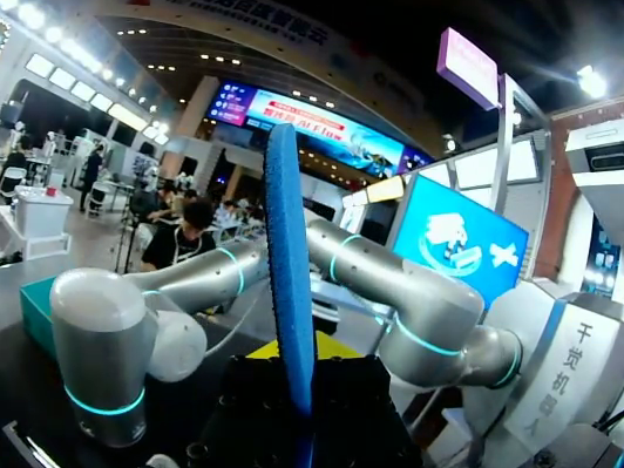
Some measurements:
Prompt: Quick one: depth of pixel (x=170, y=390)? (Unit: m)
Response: Approximately 0.50m.

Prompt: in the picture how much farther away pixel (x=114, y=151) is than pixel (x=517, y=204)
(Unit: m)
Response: Approximately 2.18m.

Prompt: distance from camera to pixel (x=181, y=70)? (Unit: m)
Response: Approximately 5.53m.

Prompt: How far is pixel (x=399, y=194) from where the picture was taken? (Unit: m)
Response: Approximately 5.40m.

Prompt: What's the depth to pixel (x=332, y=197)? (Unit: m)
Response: Approximately 6.71m.

